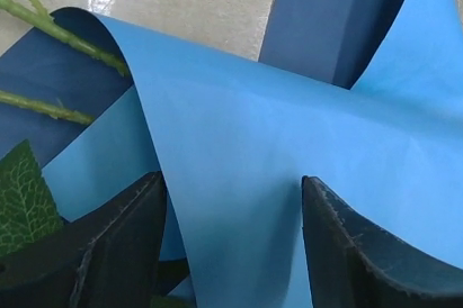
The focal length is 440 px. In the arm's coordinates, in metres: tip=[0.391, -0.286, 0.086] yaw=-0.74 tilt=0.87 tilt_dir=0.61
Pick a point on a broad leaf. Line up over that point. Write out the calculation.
Broad leaf: pixel (18, 214)
Spot straight below the gripper: (233, 183)
Gap right in the image ≈ -0.065 m
Gap up in the image ≈ -0.006 m
Image right, in the arm's axes = (cos(yaw), sin(yaw)) = (cos(-0.74), sin(-0.74)) = (0.738, -0.674)
Image up, in the arm's axes = (-sin(yaw), cos(yaw)) = (0.674, 0.738)
Move = gap right * image right + gap up * image up = -0.065 * (0.738, -0.674) + (-0.006) * (0.674, 0.738) = (-0.052, 0.039) m
Goal = tip + move = (0.391, -0.286) + (-0.052, 0.039) = (0.339, -0.247) m
Distance to move = sqrt((-0.052)^2 + 0.039^2) = 0.065 m
Lined up to begin with (within 0.02 m)? 0.065 >= 0.02, so no
